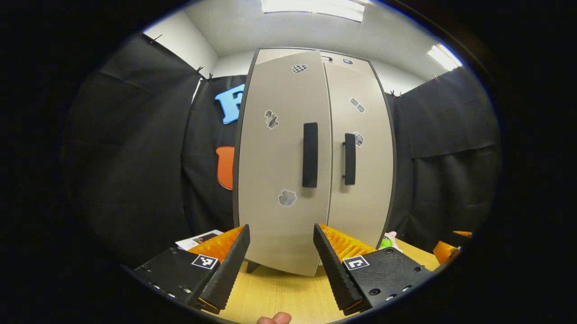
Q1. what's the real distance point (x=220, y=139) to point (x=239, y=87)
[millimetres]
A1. 487mm.

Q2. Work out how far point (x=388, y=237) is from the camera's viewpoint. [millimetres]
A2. 479mm.

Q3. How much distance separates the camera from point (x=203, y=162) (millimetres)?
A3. 770mm.

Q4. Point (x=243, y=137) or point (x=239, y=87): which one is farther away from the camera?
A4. Point (x=239, y=87).

